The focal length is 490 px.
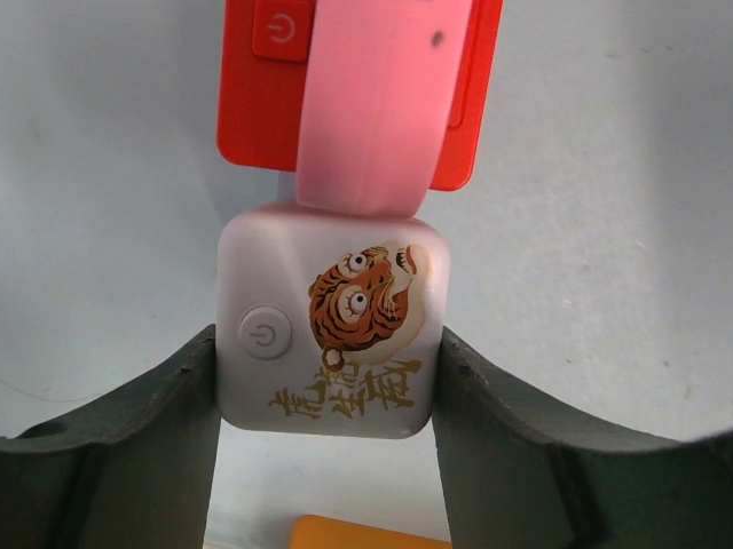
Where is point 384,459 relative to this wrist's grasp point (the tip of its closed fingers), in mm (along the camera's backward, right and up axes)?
(-76, 19, -65)

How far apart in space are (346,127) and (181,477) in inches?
3.30

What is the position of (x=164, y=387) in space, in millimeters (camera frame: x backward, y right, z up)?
(-94, -40, -22)

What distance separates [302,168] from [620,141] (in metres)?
0.143

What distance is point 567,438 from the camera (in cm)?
6.9

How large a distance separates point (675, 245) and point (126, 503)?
217 mm

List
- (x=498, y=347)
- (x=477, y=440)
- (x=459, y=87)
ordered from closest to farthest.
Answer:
(x=477, y=440), (x=459, y=87), (x=498, y=347)

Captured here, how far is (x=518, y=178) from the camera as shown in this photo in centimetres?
20.0

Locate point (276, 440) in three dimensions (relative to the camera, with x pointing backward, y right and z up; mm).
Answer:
(-221, -41, -75)

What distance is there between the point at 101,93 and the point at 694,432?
0.955 feet

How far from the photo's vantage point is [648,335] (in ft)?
0.711

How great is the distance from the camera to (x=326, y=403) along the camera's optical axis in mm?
123

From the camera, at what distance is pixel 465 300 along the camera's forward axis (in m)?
0.210

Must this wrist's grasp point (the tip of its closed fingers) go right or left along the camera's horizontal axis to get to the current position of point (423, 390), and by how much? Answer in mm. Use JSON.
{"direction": "right", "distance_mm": 25}

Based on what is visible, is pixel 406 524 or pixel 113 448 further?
pixel 406 524

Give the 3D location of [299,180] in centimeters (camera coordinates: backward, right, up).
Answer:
(-11.9, -1.6, 2.3)

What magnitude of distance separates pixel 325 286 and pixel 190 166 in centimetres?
10.6

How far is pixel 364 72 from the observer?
0.110m

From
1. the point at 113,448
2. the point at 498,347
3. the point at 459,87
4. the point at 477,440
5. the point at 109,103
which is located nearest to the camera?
the point at 113,448

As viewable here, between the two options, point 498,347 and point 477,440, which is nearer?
point 477,440

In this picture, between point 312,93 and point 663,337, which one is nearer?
point 312,93

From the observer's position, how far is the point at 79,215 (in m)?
0.195

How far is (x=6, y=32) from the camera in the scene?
179 mm

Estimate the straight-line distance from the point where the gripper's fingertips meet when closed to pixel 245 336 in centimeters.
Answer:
3.6

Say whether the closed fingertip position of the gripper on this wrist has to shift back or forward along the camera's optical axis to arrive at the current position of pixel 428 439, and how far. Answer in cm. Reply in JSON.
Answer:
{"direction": "forward", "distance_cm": 7.5}

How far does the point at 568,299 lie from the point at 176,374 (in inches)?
6.57

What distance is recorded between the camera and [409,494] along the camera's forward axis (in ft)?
0.753
